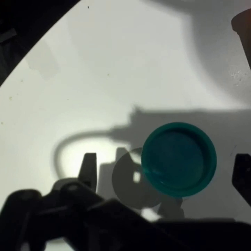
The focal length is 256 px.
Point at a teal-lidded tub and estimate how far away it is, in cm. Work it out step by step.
Pixel: (178, 159)
Edge pixels: (152, 132), (206, 186)
Size in the image = sqrt((206 - 152)^2 + (186 - 132)^2) = 76 px
Physical size ≈ 5.2 cm
Depth = focal length * physical size / size in the image = 256 * 5.2 / 76 = 17.5 cm
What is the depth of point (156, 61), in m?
0.238
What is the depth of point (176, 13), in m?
0.240
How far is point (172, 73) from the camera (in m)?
0.236
